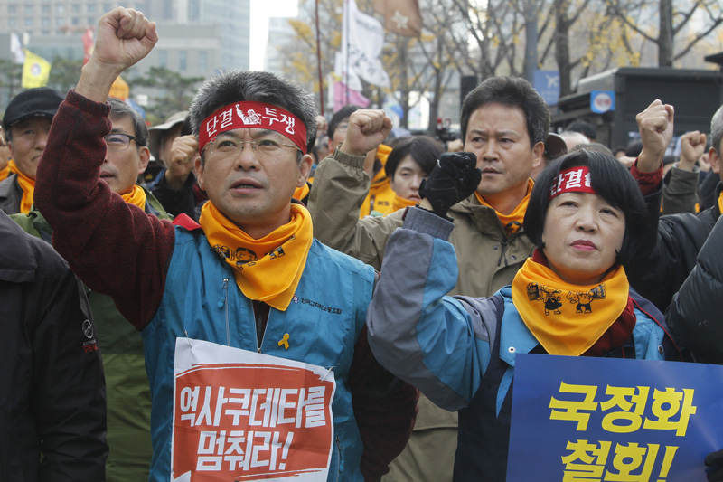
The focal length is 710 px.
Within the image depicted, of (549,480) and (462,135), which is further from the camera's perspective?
(462,135)

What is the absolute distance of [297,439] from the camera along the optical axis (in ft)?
6.66

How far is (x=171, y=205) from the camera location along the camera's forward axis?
12.1 feet

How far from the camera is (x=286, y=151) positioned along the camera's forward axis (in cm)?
232

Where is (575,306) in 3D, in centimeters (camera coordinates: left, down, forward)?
(-64, 19, 213)

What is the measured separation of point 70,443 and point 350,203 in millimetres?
1362

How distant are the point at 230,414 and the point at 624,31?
17804mm

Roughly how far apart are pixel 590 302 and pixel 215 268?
1.12 m

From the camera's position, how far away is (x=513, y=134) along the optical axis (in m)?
3.21

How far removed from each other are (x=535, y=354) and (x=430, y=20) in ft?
67.9

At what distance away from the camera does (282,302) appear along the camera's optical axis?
2.09m

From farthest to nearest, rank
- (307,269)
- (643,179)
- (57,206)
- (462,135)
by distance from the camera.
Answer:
(462,135)
(643,179)
(307,269)
(57,206)

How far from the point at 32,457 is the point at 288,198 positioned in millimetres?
1059

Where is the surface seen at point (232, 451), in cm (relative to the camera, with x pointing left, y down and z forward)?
(36, 58, 197)

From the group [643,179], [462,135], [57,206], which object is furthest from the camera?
[462,135]

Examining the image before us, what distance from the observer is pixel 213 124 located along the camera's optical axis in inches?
91.0

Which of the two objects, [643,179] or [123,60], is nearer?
[123,60]

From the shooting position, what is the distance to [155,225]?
211 cm

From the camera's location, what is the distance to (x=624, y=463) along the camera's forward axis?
2.03 m

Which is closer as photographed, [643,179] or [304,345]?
[304,345]

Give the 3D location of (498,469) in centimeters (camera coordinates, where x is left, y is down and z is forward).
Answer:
(-40, 67, 209)

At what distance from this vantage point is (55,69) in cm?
4150

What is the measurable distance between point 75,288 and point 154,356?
310 millimetres
